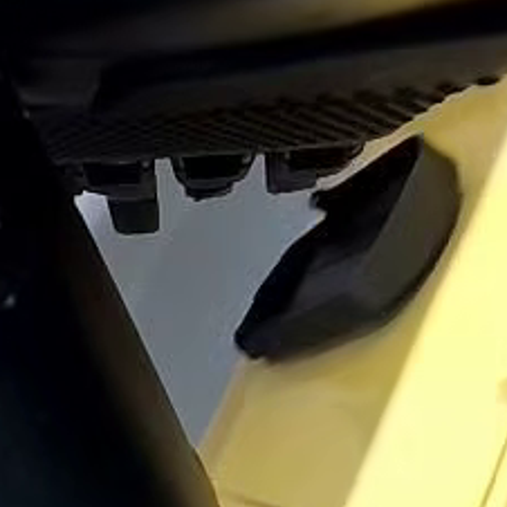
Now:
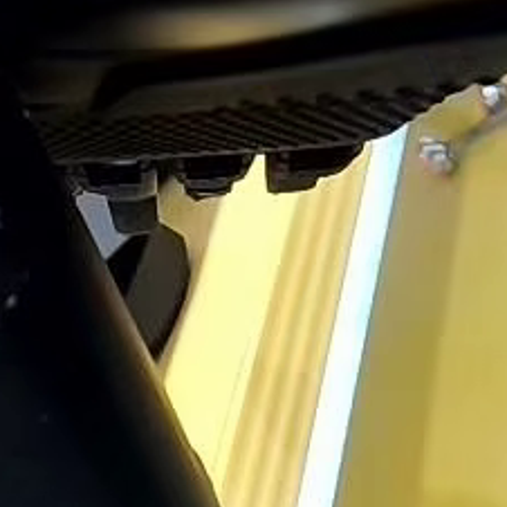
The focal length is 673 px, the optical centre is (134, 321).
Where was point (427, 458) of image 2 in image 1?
out of view
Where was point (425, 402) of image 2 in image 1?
out of view
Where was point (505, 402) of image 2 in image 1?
out of view
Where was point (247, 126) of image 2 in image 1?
on the gripper
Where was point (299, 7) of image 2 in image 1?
on the gripper
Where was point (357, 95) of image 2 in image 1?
on the gripper
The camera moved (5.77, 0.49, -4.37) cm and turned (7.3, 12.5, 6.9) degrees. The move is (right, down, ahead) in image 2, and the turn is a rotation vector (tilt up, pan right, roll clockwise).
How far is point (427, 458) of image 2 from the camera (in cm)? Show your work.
In image 1: out of view, so can't triangulate
Depth ≈ 67.5 cm
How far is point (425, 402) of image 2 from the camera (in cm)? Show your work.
In image 1: out of view, so can't triangulate
Depth ≈ 70.7 cm
